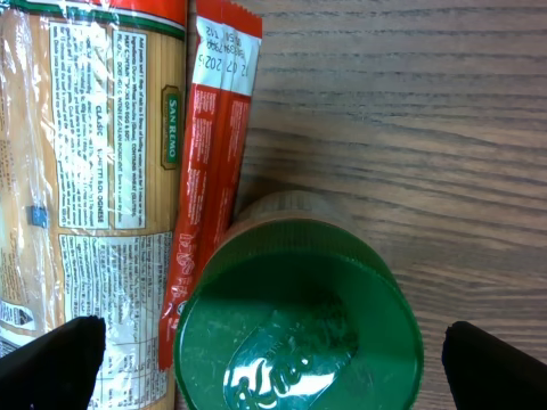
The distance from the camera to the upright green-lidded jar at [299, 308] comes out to 93 millimeters.
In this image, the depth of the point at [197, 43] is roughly 139 millimeters.
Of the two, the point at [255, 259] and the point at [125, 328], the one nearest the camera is the point at [255, 259].
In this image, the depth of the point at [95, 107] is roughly 134 millimeters.
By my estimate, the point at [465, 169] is 165 millimeters from the camera.
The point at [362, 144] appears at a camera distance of 166 millimeters.
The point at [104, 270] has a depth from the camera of 148 millimeters.
